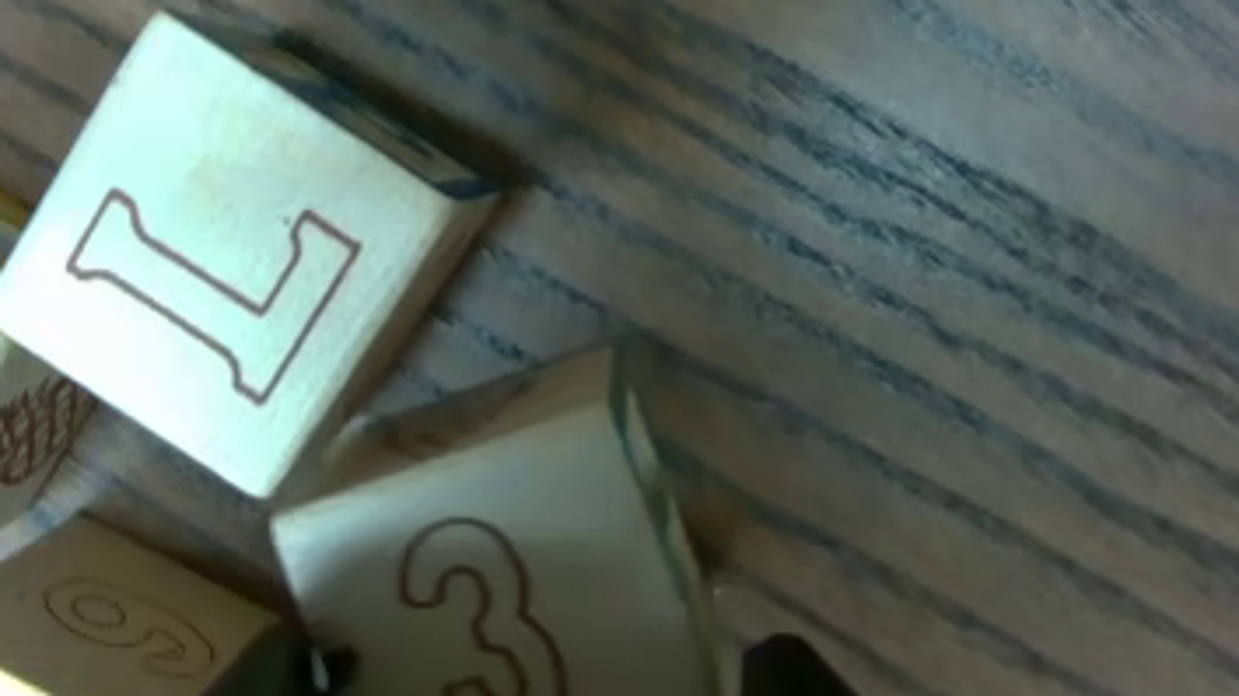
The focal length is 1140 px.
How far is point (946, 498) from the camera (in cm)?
12.0
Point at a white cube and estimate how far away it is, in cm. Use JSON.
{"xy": [484, 554], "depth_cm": 9.2}
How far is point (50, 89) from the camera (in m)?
0.122
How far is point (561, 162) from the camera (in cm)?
11.9
